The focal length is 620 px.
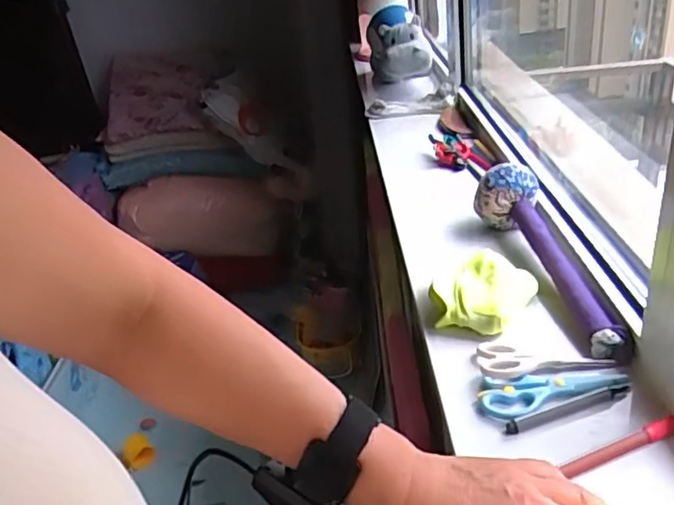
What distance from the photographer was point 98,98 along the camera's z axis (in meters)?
2.464

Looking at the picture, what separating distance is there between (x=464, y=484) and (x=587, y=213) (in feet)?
1.530

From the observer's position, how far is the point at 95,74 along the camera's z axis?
242.2cm

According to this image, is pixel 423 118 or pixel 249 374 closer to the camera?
pixel 249 374

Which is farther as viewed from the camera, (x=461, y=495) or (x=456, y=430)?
(x=456, y=430)

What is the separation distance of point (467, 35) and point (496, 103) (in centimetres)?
29.4

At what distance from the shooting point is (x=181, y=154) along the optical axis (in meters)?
2.310

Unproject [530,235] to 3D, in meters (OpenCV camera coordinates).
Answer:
(0.228, -0.020, 0.734)

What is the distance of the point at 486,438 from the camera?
0.539 meters

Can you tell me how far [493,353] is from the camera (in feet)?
1.964

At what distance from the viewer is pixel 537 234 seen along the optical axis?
72.6cm

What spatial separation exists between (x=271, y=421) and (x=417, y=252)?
113.0 centimetres

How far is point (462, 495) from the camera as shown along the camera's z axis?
395 millimetres

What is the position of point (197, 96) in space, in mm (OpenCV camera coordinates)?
(-492, -549, 2189)

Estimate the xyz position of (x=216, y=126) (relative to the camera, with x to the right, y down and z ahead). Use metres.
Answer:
(-0.430, -0.448, 2.212)

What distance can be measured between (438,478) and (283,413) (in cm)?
11.0

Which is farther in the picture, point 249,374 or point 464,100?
point 464,100

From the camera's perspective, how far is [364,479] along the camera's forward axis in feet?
1.270

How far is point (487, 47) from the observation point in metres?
1.390

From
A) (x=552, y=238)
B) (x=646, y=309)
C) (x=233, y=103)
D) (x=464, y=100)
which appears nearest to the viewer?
(x=646, y=309)

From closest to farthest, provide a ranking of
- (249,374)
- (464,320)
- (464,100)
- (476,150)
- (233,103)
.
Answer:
(249,374)
(464,320)
(476,150)
(464,100)
(233,103)

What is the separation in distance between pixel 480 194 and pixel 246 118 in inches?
60.83

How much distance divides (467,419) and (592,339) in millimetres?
145
